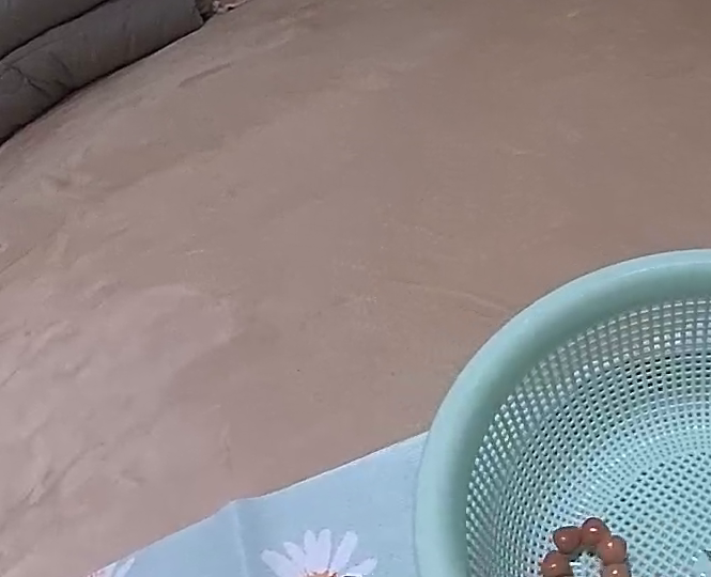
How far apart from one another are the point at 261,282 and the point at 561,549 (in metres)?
0.267

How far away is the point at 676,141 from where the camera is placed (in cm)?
41.6

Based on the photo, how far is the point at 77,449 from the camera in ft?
1.271

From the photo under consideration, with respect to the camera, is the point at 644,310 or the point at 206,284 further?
the point at 206,284

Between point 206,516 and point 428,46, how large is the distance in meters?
0.531

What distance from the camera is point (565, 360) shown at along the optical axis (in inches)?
9.77

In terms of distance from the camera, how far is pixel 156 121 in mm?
772

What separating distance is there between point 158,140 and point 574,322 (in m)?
0.596

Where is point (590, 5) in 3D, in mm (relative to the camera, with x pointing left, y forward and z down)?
(-231, 643, -319)

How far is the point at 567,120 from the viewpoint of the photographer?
0.473 meters

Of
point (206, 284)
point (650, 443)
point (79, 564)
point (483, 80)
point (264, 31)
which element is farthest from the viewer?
point (264, 31)

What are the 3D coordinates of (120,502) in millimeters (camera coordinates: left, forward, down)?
(136, 339, 109)

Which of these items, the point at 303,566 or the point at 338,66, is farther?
the point at 338,66

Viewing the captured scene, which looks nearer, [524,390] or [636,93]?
[524,390]

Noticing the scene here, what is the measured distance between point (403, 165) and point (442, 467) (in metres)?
0.320

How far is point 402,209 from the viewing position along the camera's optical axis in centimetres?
44.4

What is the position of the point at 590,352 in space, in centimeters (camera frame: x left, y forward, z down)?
(-9.4, 25.1, 2.4)

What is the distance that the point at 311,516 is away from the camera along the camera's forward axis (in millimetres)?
287

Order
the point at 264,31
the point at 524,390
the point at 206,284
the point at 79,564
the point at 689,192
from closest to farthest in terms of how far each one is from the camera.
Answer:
the point at 524,390 → the point at 79,564 → the point at 689,192 → the point at 206,284 → the point at 264,31

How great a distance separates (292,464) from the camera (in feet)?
1.032

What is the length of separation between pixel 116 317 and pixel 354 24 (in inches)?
20.11

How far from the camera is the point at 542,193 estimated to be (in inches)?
16.22

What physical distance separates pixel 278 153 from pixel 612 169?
28.7 cm
